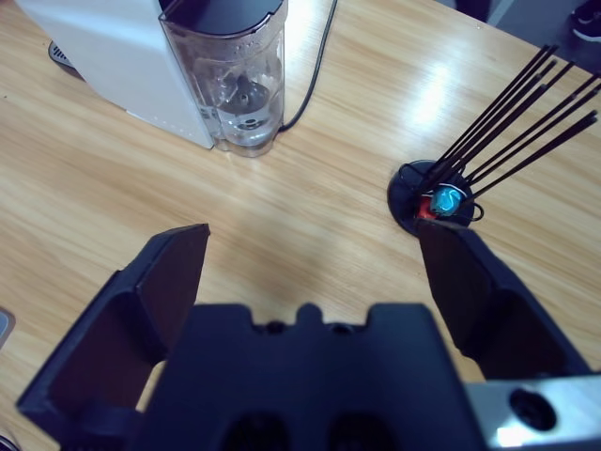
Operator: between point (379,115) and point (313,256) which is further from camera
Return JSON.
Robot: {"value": "point (379,115)"}
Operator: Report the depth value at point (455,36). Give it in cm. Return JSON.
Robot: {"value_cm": 44.3}
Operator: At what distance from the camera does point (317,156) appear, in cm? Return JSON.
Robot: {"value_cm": 36.9}
